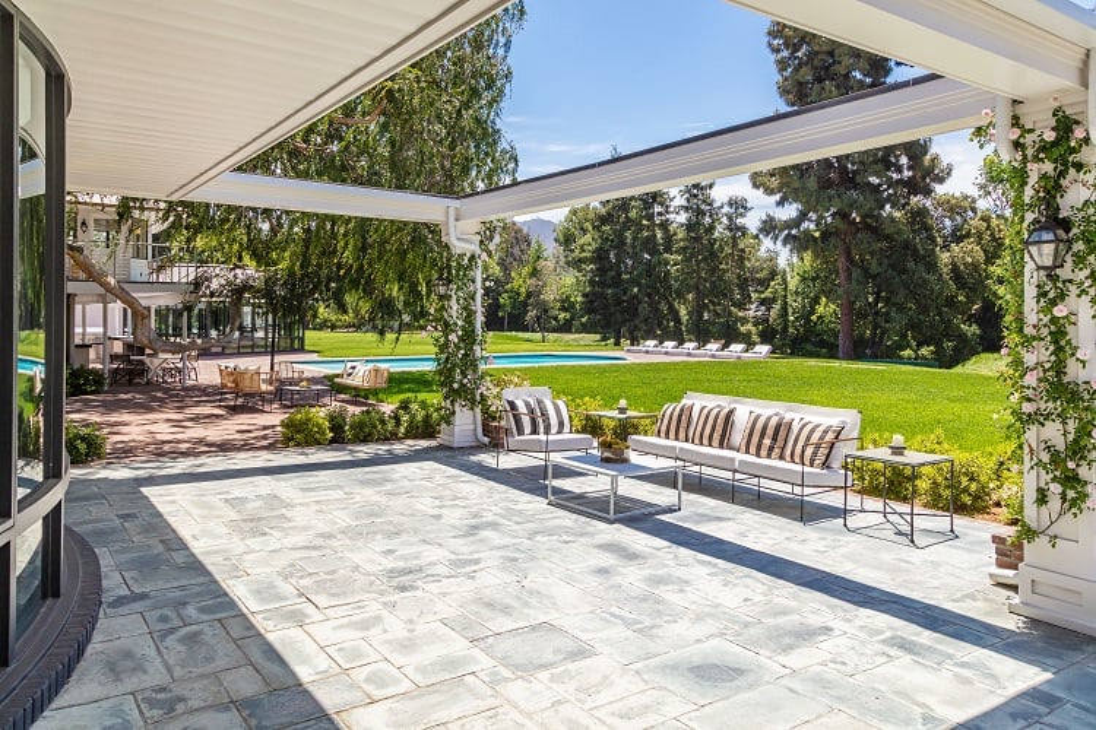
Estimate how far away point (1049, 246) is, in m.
4.14
